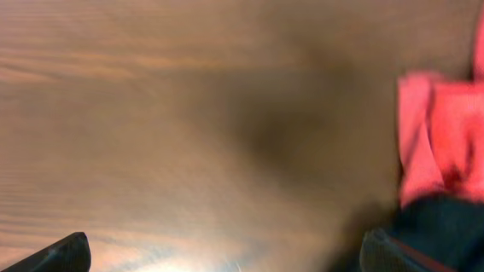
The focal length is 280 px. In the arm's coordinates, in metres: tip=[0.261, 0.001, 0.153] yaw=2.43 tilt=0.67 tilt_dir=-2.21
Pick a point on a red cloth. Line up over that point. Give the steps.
Red cloth: at (448, 120)
Going straight down, the gripper lands at: (234, 232)
Error right in the image ≈ 0.201 m
Error up in the image ≈ 0.102 m
Image right, in the arm's axes = (cos(yaw), sin(yaw)) = (cos(2.43), sin(2.43)) = (-0.757, 0.653)
Image up, in the arm's axes = (-sin(yaw), cos(yaw)) = (-0.653, -0.757)
Move = error right × image right + error up × image up = 0.201 × (-0.757, 0.653) + 0.102 × (-0.653, -0.757) = (-0.219, 0.054) m
Goal = tip + move = (0.261, 0.001) + (-0.219, 0.054) = (0.042, 0.055) m
Length of the move = √((-0.219)² + 0.054²) = 0.226 m
Already lined up (within 0.02 m)? 0.226 ≥ 0.02, so no
